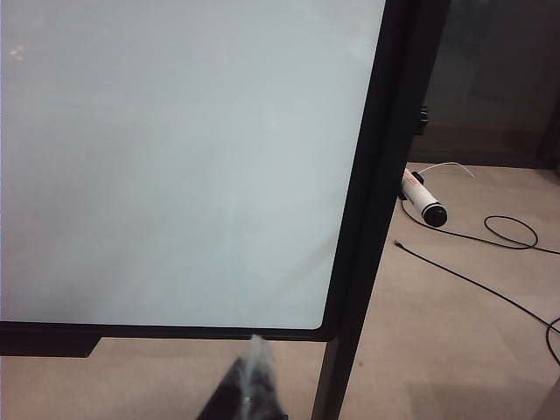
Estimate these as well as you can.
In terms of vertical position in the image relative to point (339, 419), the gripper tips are further up.
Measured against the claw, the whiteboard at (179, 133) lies left.
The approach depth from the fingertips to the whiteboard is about 0.21 meters.
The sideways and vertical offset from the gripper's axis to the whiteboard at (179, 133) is 0.07 meters to the left and 0.02 meters down.
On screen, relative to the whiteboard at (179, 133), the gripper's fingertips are lower.
